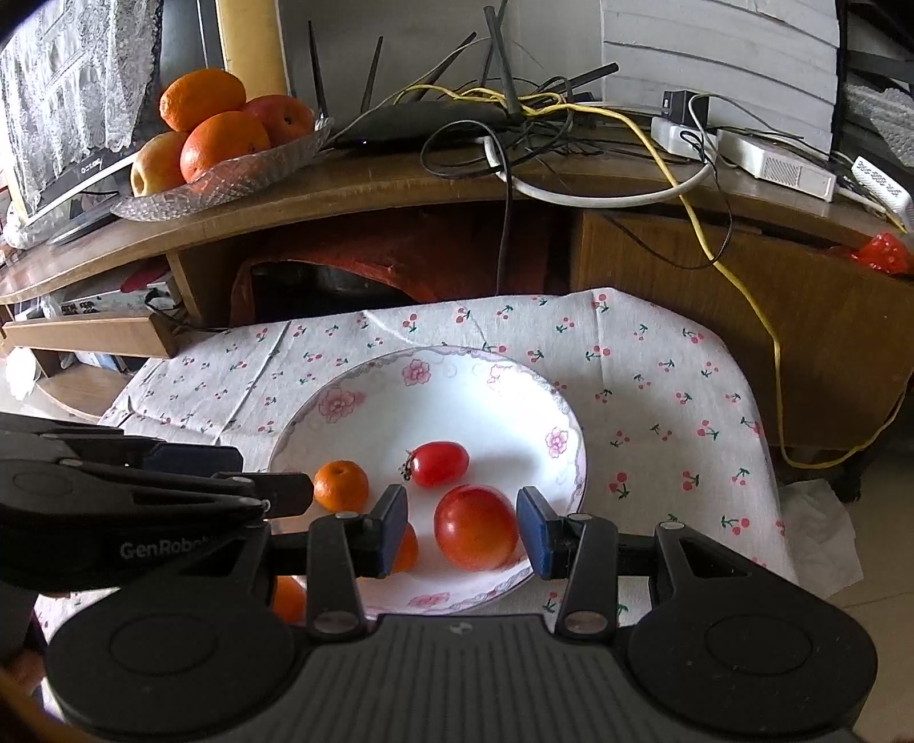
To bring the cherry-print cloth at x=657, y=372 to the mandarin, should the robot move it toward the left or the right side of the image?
left
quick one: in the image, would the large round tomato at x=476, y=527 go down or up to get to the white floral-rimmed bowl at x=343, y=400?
up
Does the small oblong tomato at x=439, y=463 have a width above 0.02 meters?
yep
